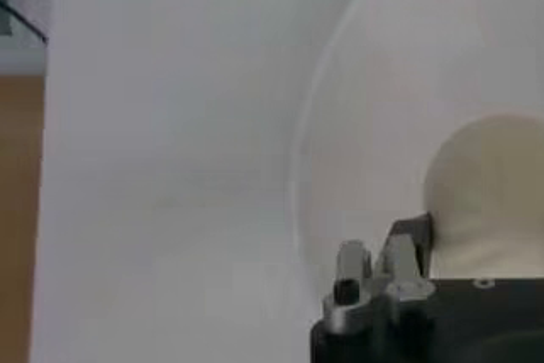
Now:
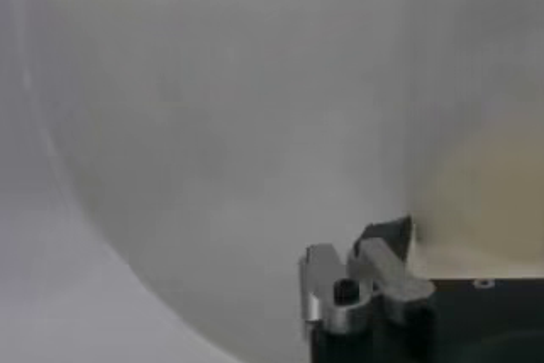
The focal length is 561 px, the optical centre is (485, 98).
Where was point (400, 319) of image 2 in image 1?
on the gripper
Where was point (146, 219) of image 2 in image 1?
hidden
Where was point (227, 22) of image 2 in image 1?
[417, 175]
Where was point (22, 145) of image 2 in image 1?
[268, 249]
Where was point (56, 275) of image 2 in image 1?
[276, 344]
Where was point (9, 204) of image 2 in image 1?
[253, 290]
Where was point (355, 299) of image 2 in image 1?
on the gripper
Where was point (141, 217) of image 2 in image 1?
hidden
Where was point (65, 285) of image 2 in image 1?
[281, 352]
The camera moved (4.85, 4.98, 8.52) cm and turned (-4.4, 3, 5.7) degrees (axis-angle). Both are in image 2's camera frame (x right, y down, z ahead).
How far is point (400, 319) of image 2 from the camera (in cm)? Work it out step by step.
In image 1: it moves with the camera, so can't triangulate
Estimated depth ≈ 14.8 cm
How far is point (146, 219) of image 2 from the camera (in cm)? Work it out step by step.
In image 1: hidden, so can't triangulate
Estimated depth ≈ 20.7 cm
